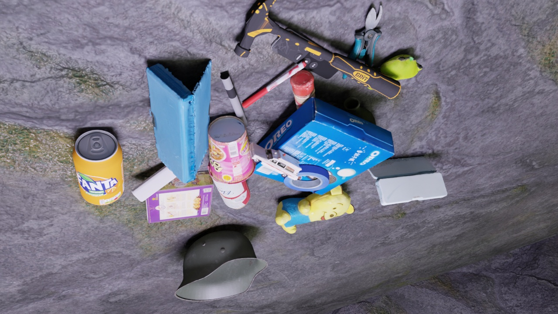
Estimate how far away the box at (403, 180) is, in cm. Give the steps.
Edge pixels: (375, 184), (442, 175)
Real span parallel to the image plane ~ 17.4 cm
Apparent span = sqrt((442 - 375)**2 + (184 - 175)**2) = 68 px
Focal length ~ 400 px
Distance from the camera = focal length * real span / apparent span = 400 * 17.4 / 68 = 102.4 cm
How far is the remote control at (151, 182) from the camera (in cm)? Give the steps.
Edge pixels: (135, 197), (171, 171)
Real span parallel to the image plane ~ 9.2 cm
Apparent span = sqrt((171 - 135)**2 + (197 - 171)**2) = 44 px
Distance from the camera = focal length * real span / apparent span = 400 * 9.2 / 44 = 83.6 cm
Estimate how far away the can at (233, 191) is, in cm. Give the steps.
Edge pixels: (212, 175), (247, 203)
Real span parallel to the image plane ~ 10.0 cm
Apparent span = sqrt((247 - 212)**2 + (203 - 175)**2) = 45 px
Distance from the camera = focal length * real span / apparent span = 400 * 10.0 / 45 = 88.9 cm
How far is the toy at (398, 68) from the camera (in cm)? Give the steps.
Edge pixels: (379, 68), (422, 67)
Real span parallel to the image plane ~ 8.1 cm
Apparent span = sqrt((422 - 379)**2 + (68 - 67)**2) = 43 px
Distance from the camera = focal length * real span / apparent span = 400 * 8.1 / 43 = 75.3 cm
